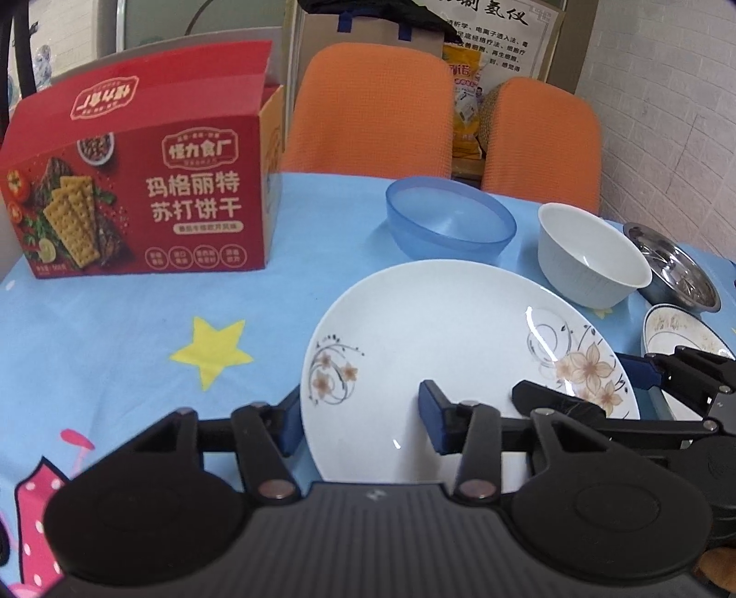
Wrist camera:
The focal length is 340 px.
How far into the scene is the flowered plate at pixel x=442, y=331, counting from the camera in m?
About 0.191 m from the camera.

How far into the scene is the tabletop at pixel x=138, y=313, counting from the camera in m?
About 0.181 m from the camera.

How far into the scene is the red cracker box at pixel x=138, y=189, counting from the camera in m?
About 0.162 m from the camera.

How far into the scene is the point at x=256, y=127, counting from the camera in m?
About 0.157 m from the camera.

How far into the scene is the point at x=110, y=449, counting from the camera in m?
About 0.118 m from the camera.

